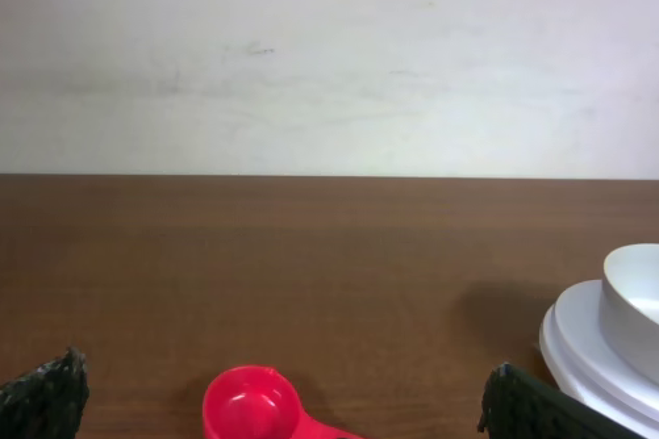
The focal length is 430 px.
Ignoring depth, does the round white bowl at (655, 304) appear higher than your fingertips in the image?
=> yes
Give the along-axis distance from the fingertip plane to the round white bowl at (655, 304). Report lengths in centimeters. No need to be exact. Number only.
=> 18
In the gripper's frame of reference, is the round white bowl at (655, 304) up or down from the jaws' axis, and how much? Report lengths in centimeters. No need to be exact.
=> down 11
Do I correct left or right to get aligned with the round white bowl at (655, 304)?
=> right
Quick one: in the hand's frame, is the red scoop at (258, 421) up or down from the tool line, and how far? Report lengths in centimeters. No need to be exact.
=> down 15
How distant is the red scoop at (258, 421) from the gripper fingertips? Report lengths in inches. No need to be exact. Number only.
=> 8
